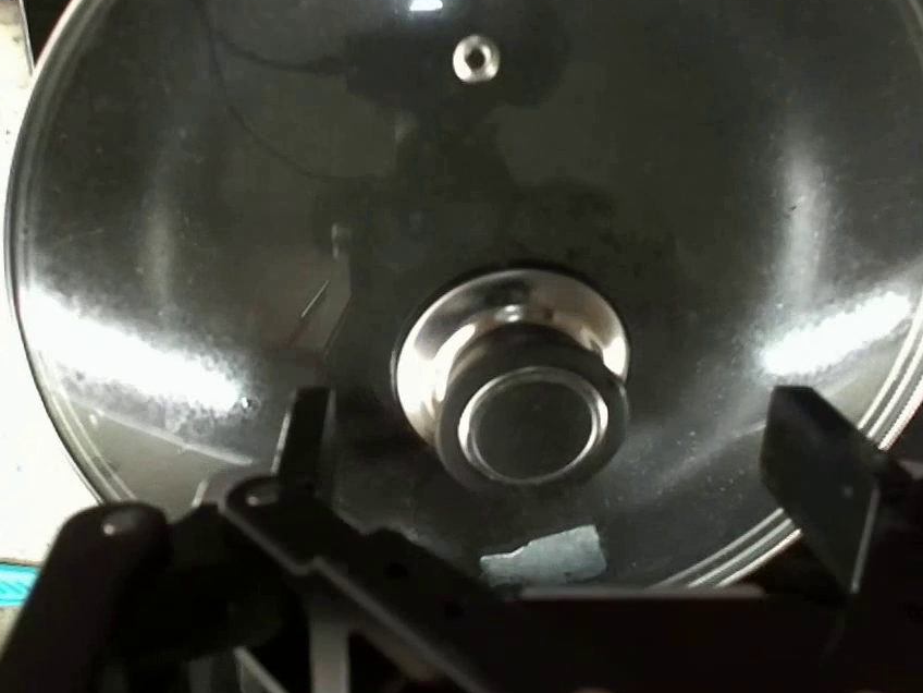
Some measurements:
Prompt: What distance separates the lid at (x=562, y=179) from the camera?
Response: Estimated at 19.2 cm.

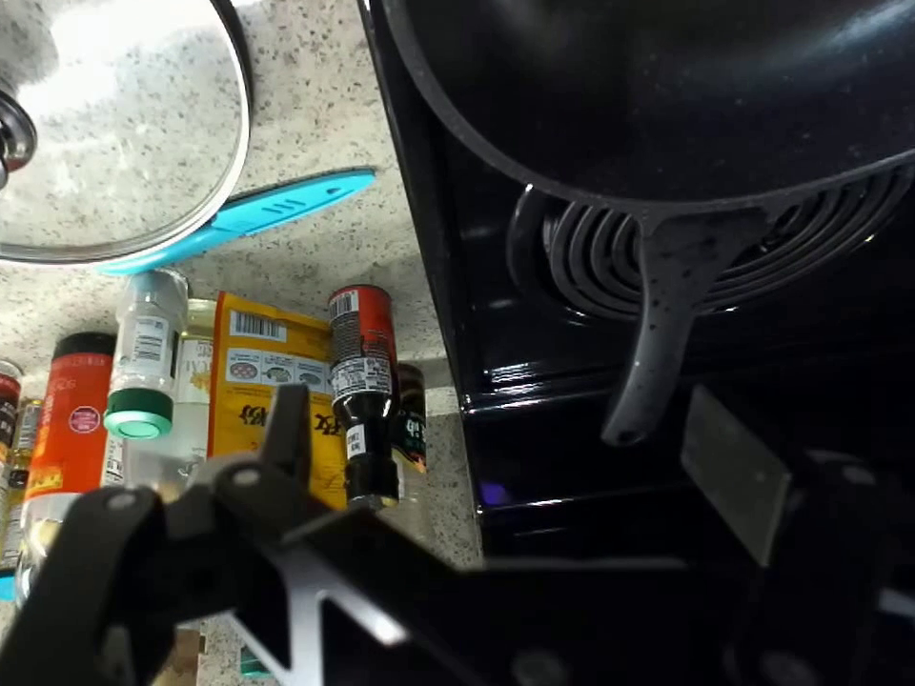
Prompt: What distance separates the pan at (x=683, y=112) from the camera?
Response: Estimated at 29.4 cm.

